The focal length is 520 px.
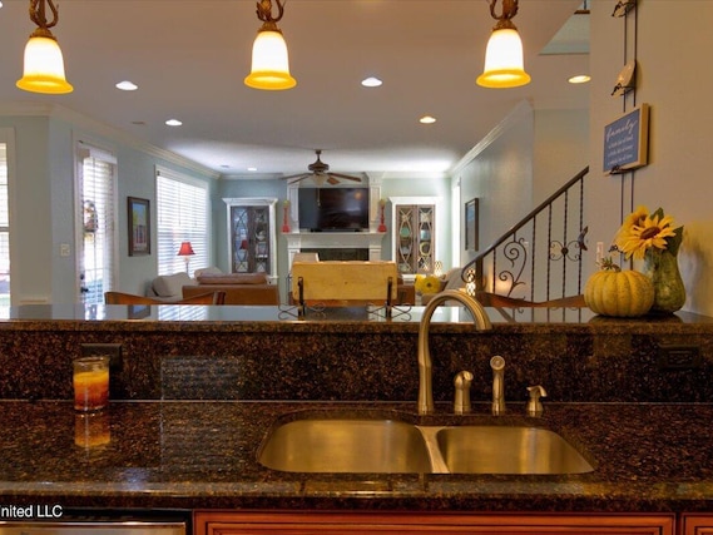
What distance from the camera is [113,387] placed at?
54.5 inches

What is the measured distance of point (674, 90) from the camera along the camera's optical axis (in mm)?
1638

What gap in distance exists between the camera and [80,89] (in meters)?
4.26

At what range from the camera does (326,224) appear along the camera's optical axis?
9.47 m

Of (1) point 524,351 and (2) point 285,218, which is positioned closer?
(1) point 524,351

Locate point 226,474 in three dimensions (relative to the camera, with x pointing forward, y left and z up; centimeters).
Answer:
(95, 24, -37)

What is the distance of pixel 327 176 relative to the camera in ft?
28.0

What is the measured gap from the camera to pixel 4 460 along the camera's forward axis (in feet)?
3.31

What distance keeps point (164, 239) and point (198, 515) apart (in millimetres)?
6953

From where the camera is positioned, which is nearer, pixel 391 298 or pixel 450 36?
pixel 391 298

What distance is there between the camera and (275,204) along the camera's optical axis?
382 inches

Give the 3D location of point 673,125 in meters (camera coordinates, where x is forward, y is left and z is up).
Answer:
(1.65, -1.00, 0.44)

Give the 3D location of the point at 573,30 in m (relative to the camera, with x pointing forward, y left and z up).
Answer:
(3.53, -1.46, 1.60)

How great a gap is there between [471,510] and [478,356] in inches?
20.5

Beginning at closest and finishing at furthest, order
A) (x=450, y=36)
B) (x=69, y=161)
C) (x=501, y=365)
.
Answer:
(x=501, y=365)
(x=450, y=36)
(x=69, y=161)

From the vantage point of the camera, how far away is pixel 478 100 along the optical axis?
4.58 m

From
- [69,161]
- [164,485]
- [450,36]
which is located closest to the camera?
[164,485]

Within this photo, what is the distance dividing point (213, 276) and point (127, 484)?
211 inches

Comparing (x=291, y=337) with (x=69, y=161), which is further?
(x=69, y=161)

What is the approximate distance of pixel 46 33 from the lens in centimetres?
155

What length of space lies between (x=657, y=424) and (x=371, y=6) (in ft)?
7.88

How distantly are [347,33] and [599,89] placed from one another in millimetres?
1515

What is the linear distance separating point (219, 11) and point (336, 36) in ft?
2.33
